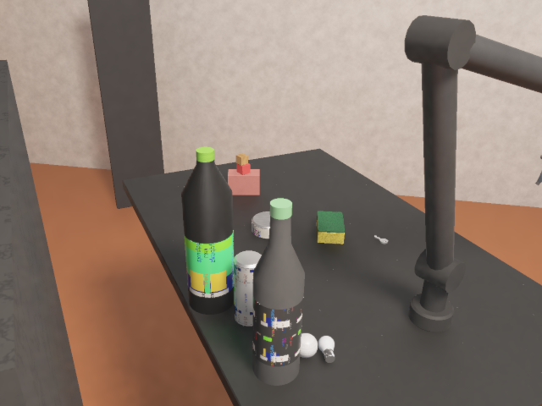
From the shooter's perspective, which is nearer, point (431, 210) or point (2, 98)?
point (431, 210)

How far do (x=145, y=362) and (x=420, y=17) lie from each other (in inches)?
70.05

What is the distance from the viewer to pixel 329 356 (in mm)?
790

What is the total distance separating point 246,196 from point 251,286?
55.1cm

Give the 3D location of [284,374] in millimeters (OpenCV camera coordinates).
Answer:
(20, 266, 751)

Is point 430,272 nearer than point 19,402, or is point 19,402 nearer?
point 19,402

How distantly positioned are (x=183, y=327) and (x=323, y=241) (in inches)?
49.18

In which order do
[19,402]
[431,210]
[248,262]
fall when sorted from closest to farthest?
[19,402]
[431,210]
[248,262]

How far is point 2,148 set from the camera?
65.2 centimetres

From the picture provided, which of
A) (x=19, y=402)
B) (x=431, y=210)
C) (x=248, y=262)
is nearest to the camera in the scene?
(x=19, y=402)

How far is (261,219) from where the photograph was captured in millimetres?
1170

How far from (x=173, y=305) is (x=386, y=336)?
1615mm

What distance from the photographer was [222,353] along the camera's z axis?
82.0 cm

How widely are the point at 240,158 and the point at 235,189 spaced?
0.094 m

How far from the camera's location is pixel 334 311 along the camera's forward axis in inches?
36.31

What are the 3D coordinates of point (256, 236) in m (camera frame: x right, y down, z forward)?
(-0.036, 0.080, 1.167)

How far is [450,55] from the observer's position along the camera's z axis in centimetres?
58.3

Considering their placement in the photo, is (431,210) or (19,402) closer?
(19,402)

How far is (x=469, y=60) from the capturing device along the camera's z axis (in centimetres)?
61.5

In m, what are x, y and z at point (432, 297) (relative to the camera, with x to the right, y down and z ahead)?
(0.286, 0.167, 0.860)

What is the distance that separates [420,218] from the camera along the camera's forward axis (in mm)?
1263

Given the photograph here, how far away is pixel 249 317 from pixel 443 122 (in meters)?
0.465

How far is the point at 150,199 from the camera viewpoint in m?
1.336
